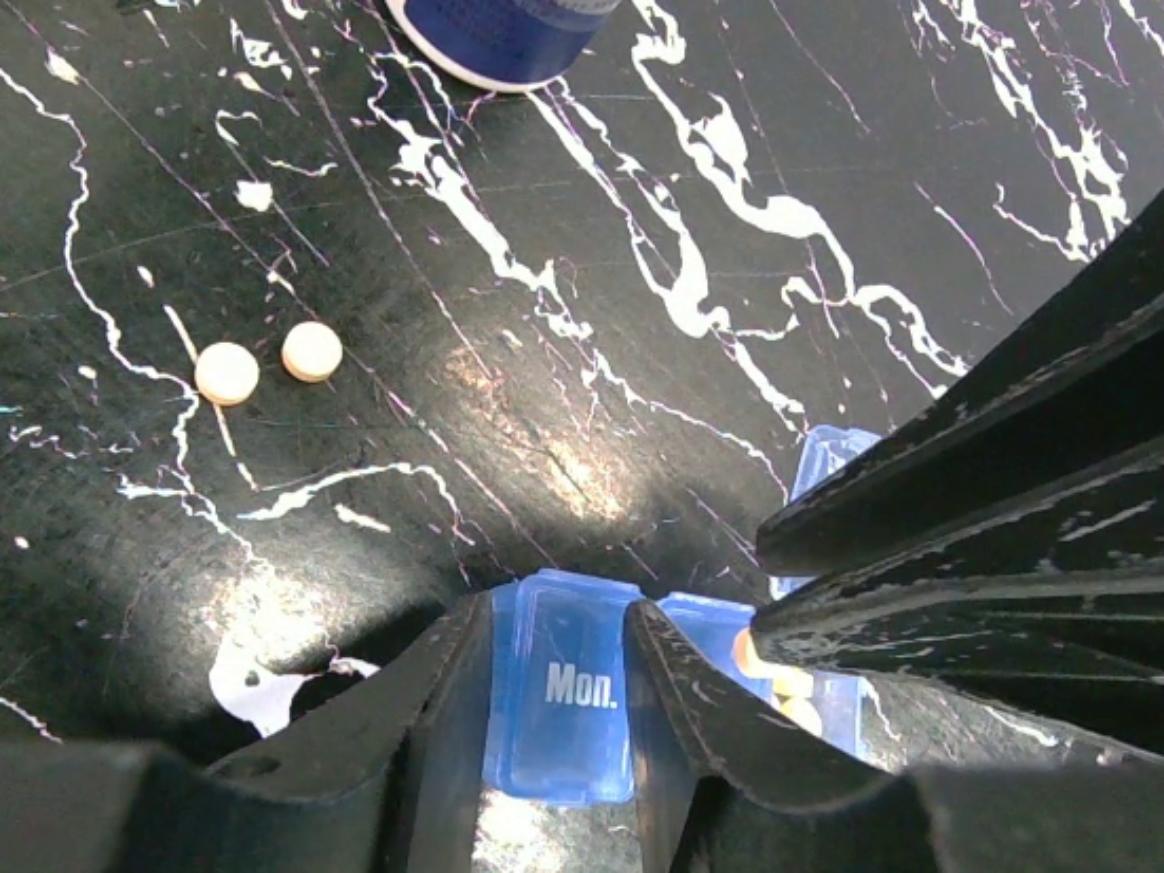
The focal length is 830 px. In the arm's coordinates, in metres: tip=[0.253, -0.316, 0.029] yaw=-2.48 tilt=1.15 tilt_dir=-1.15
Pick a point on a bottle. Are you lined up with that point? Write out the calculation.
Bottle: at (499, 43)
Where the gripper would land if it went straight down: (554, 621)
Error right in the image ≈ -0.014 m
Error up in the image ≈ 0.116 m
Image right, in the arm's axes = (cos(yaw), sin(yaw)) = (cos(-2.48), sin(-2.48)) = (-0.789, -0.614)
Image up, in the arm's axes = (-sin(yaw), cos(yaw)) = (0.614, -0.789)
Move = error right × image right + error up × image up = -0.014 × (-0.789, -0.614) + 0.116 × (0.614, -0.789) = (0.082, -0.083) m
Goal = tip + move = (0.253, -0.316) + (0.082, -0.083) = (0.335, -0.399) m
Distance to move = √(0.082² + (-0.083)²) = 0.117 m
Lined up (within 0.02 m)? 0.117 ≥ 0.02, so no
